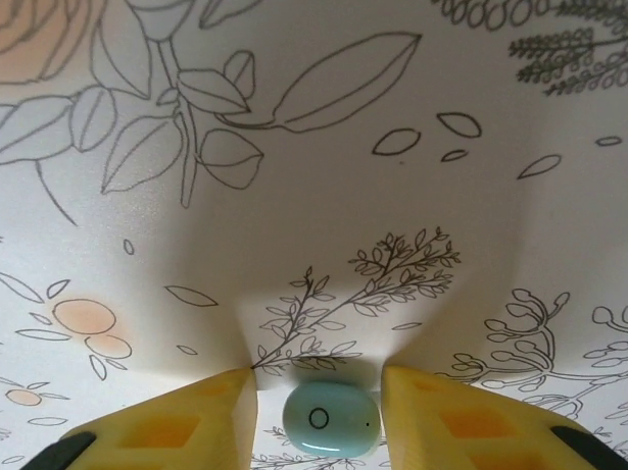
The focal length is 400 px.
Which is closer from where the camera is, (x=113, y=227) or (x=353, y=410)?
(x=113, y=227)

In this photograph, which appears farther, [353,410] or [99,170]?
[353,410]

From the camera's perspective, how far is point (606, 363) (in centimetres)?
8.6

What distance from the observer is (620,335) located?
8.0 cm

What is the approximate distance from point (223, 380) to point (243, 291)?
2.2 cm

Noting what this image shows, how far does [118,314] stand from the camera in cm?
8.0

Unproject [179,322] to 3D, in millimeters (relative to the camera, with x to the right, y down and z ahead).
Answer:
(-27, 18, 81)

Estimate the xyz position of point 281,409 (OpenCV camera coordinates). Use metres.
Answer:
(-0.008, 0.045, 0.102)

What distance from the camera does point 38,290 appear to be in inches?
3.00

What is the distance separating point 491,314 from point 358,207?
0.037m

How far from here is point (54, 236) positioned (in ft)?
0.222

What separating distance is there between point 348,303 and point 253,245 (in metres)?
0.022

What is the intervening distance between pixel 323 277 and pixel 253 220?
1.7 cm

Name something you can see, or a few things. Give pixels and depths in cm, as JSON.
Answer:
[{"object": "table", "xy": [322, 143], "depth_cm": 5.6}, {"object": "mint bud", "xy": [331, 421], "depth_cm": 8.9}]

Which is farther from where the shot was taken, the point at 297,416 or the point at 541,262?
the point at 297,416

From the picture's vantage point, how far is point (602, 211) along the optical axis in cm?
6.2

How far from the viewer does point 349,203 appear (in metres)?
0.062

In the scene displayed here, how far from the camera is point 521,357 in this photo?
0.086 meters
